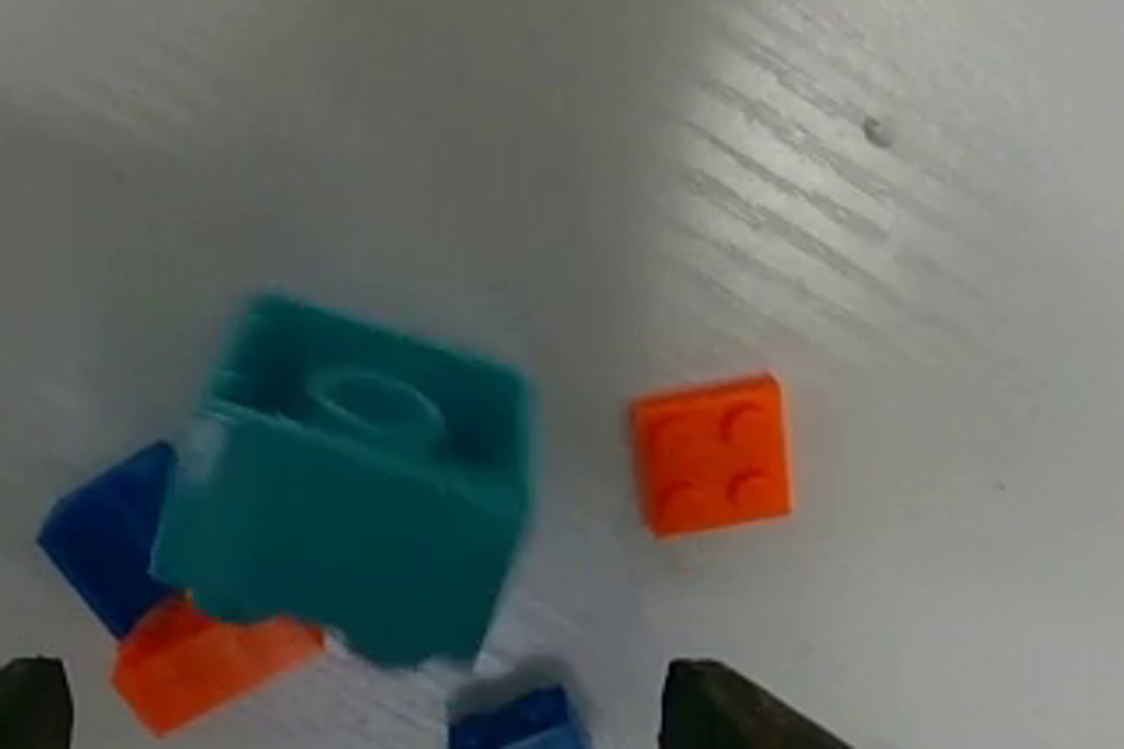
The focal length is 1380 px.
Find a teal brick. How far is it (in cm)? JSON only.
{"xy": [348, 495], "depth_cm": 12.3}
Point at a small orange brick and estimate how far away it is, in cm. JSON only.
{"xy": [705, 442], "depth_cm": 15.1}
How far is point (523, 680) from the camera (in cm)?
16.7
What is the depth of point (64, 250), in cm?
14.5
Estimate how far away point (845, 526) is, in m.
0.16
